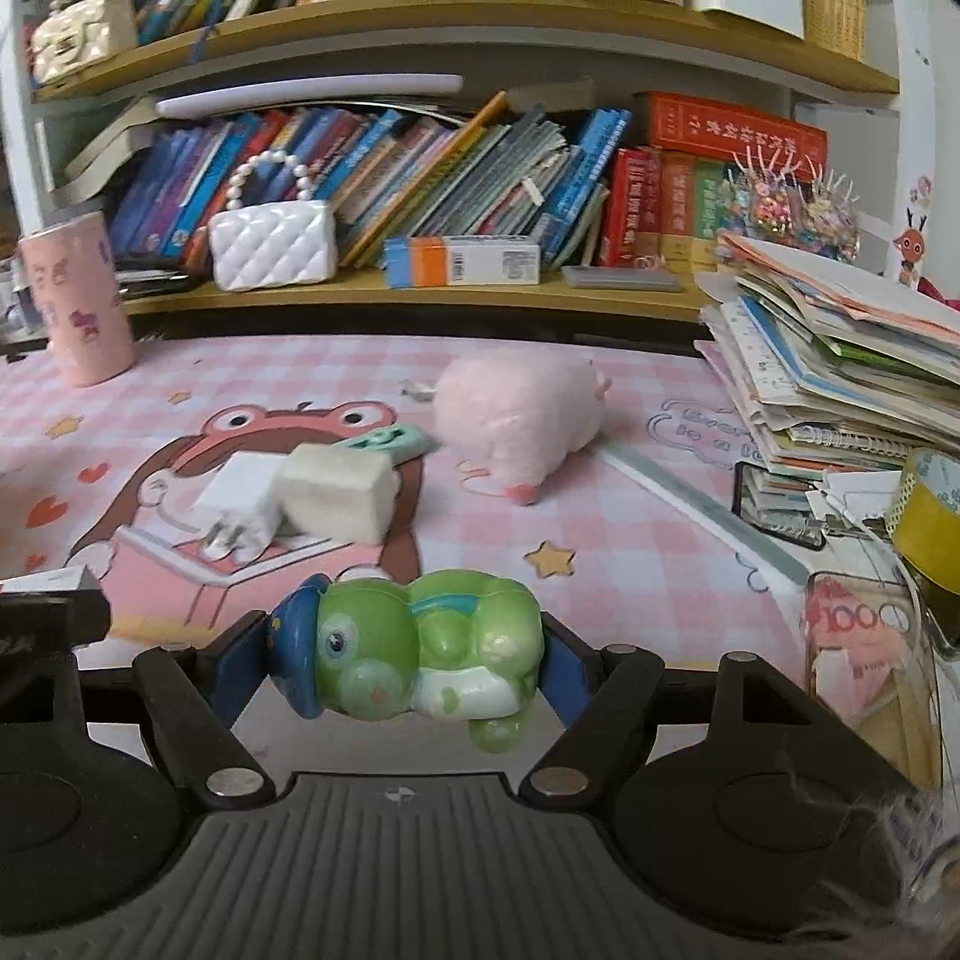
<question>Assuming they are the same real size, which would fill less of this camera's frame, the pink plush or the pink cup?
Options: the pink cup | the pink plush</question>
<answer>the pink cup</answer>
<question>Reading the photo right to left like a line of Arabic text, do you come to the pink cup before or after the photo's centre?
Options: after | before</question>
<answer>after</answer>
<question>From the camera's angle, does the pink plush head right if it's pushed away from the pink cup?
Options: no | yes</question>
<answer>yes</answer>
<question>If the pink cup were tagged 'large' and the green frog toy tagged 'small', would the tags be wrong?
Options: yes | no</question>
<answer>no</answer>
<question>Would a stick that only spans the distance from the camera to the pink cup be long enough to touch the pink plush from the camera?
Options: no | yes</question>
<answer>yes</answer>
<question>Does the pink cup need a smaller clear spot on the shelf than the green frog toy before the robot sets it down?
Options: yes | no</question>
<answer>no</answer>
